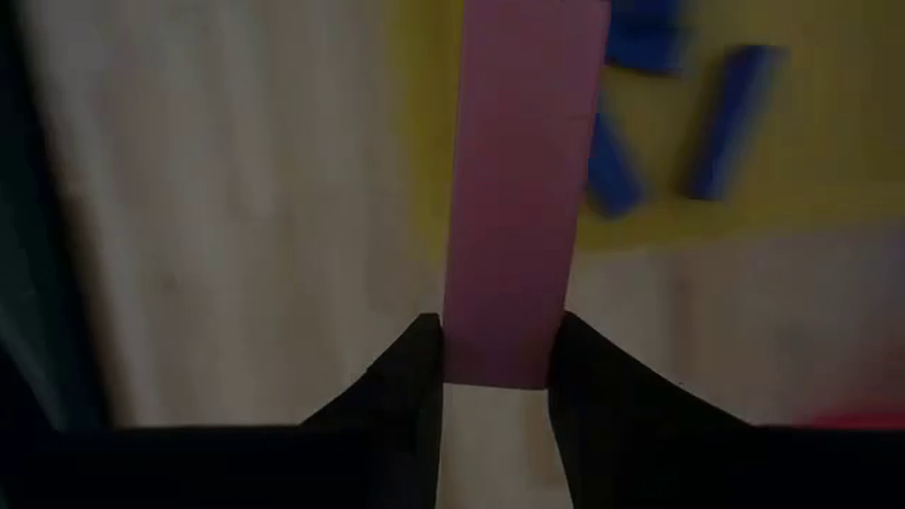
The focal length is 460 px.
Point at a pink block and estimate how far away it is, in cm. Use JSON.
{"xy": [532, 40], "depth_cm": 7.7}
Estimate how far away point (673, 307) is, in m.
0.262
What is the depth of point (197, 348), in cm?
31.5
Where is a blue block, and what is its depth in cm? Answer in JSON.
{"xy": [752, 61], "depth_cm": 22.6}
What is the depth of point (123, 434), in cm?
3.5
